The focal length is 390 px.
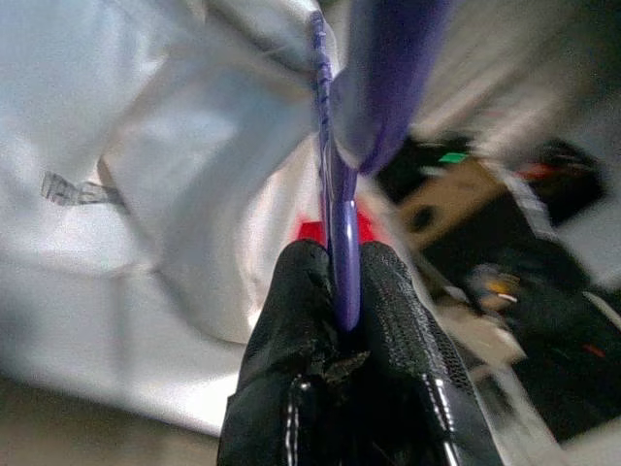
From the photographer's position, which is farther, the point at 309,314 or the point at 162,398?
the point at 162,398

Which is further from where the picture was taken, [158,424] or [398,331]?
[158,424]

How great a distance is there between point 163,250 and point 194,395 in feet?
0.287

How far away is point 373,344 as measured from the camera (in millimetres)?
60

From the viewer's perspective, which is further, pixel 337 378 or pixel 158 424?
pixel 158 424

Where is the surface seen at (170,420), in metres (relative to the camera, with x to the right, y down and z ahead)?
(-0.074, 0.101, 0.205)

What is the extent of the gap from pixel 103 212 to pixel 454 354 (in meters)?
0.217

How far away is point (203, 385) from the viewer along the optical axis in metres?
0.228

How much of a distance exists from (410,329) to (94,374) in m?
0.180

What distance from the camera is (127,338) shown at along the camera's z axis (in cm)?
20.6

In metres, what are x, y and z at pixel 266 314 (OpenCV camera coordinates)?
(-0.008, 0.015, 0.068)

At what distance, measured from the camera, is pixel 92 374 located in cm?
18.5

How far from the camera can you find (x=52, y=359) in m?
0.176

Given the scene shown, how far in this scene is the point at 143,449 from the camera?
18.9 centimetres

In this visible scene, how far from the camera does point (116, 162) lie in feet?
0.731

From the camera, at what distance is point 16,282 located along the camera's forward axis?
0.601 feet

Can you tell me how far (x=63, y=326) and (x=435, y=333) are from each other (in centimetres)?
18.8

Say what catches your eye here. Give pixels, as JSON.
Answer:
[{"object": "thin purple plastic hanger", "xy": [335, 183]}]
